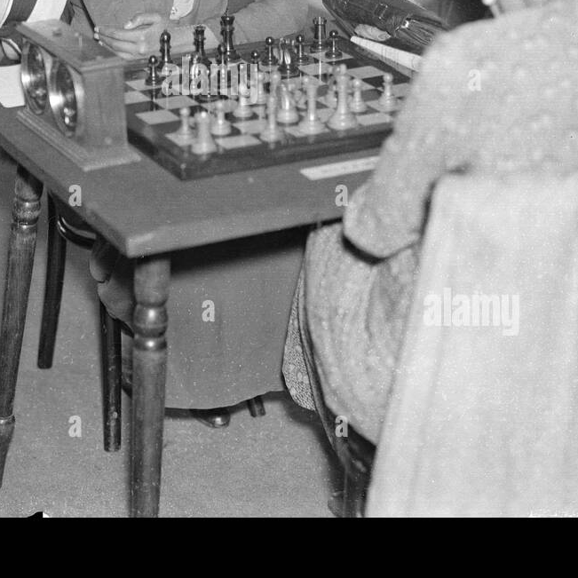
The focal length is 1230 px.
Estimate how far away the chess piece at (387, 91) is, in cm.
262.9
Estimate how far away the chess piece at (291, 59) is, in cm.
284.0
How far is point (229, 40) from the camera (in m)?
2.945
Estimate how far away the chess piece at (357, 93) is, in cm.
258.0
